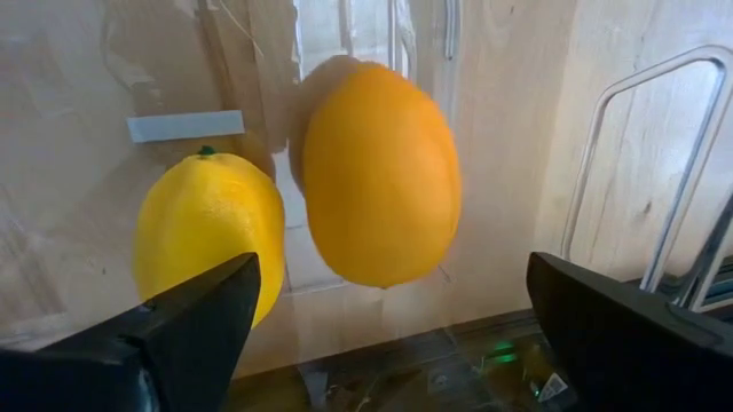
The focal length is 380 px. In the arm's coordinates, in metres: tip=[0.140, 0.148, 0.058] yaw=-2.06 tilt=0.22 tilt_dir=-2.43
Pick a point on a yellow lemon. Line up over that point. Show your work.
Yellow lemon: pixel (209, 234)
Going straight down, the gripper lands at: (357, 183)
Error right in the picture ≈ -0.052 m
Error up in the picture ≈ 0.013 m (measured in the arm's xy plane; from this camera angle, the point appears below the landing spot)
Picture right, in the arm's axes = (cos(yaw), sin(yaw)) = (cos(-2.06), sin(-2.06)) = (-0.470, -0.883)
Picture up, in the arm's axes = (-sin(yaw), cos(yaw)) = (0.883, -0.470)
Move = error right × picture right + error up × picture up = -0.052 × (-0.470, -0.883) + 0.013 × (0.883, -0.470) = (0.036, 0.040) m
Goal = tip + move = (0.140, 0.148) + (0.036, 0.040) = (0.176, 0.188) m
Distance to move = √(0.036² + 0.040²) = 0.054 m
Lined up before the move (within 0.02 m)? 0.054 ≥ 0.02, so no
